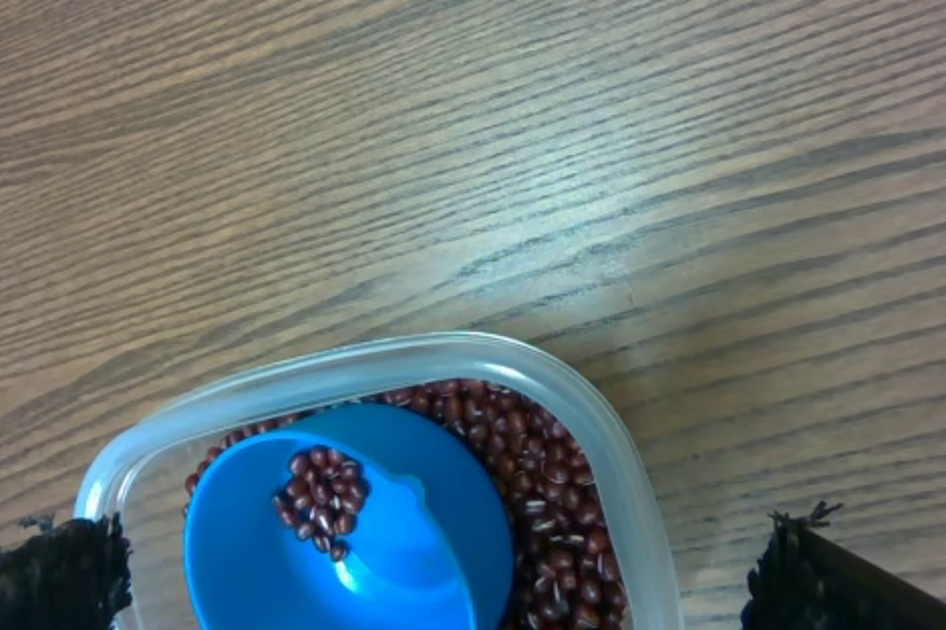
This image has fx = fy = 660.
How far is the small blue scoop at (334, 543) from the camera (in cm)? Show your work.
Real size: about 9.0 cm
Opposite edges: (186, 543), (510, 543)
Apparent size = 510 - 186 = 324 px
Distance from the camera = focal length * real size / apparent size = 660 * 9.0 / 324 = 18.3 cm
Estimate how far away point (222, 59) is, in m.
0.242
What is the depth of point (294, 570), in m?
0.205
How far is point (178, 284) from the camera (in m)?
0.254
